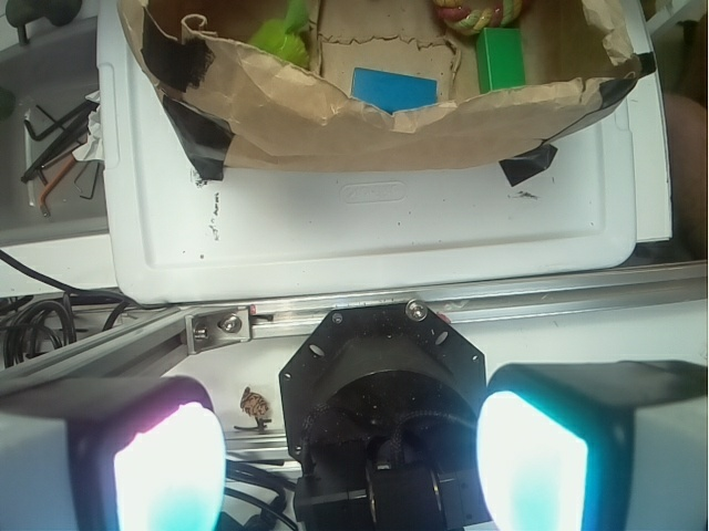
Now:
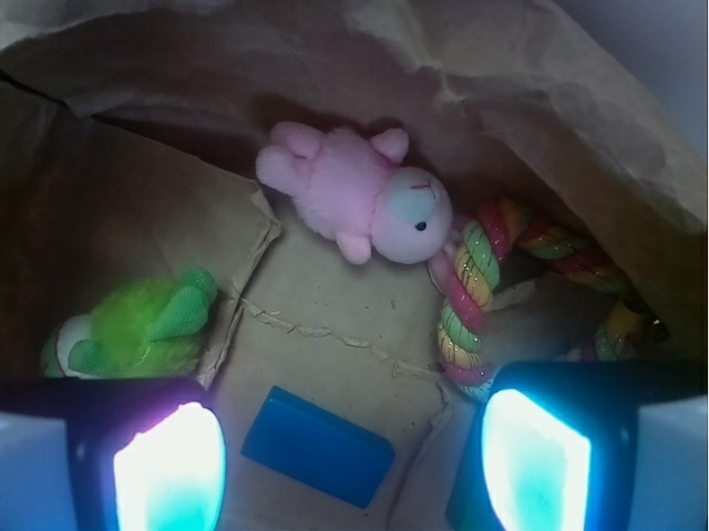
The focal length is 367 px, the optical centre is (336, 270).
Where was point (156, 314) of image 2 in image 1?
[283, 22]
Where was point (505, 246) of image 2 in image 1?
out of view
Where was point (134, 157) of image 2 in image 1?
out of view
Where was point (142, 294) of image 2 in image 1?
[270, 23]
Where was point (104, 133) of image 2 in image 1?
out of view
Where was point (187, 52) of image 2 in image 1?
out of view
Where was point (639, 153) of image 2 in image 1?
out of view
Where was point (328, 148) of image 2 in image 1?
out of view
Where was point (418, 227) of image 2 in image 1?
out of view
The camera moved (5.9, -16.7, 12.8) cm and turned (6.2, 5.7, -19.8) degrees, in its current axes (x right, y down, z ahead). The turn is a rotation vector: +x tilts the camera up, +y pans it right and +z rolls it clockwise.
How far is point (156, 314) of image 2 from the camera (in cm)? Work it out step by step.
Match in image 1: (283, 22)
Lens distortion: too large to triangulate
Depth: about 13.0 cm
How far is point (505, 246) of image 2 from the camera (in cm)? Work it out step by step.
Match in image 1: out of view, so can't triangulate
Depth: about 13.8 cm
